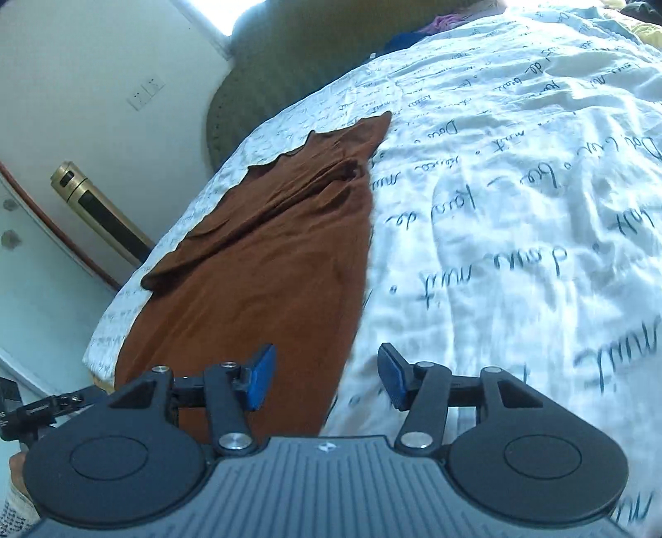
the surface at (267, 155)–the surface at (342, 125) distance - 230 mm
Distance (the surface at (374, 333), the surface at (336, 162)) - 237 mm
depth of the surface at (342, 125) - 497 mm
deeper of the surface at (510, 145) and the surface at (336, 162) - The surface at (336, 162)
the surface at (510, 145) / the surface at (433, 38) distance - 632 mm
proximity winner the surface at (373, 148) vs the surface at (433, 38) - The surface at (373, 148)
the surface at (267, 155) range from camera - 659 mm
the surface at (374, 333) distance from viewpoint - 171 mm
